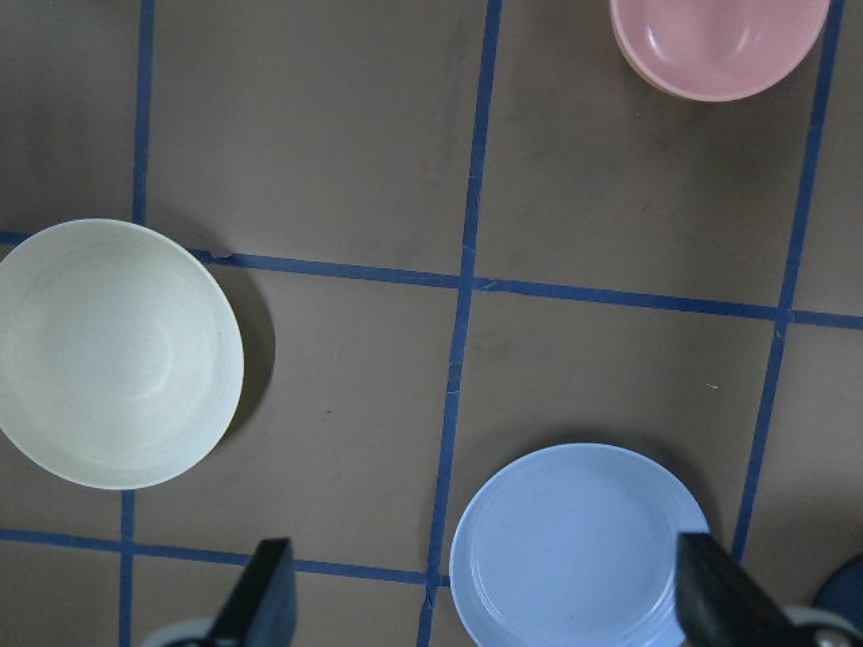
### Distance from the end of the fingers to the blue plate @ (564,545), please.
My estimate: 0.366 m.

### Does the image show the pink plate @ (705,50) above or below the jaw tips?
In the image, the pink plate @ (705,50) is above the jaw tips.

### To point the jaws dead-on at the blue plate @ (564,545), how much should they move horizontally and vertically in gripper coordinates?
Go 0.090 m to the right and 0.153 m down.

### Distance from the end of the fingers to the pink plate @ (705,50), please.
My estimate: 0.407 m.

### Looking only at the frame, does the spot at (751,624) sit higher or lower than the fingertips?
In the frame, the spot at (751,624) appears lower than the fingertips.

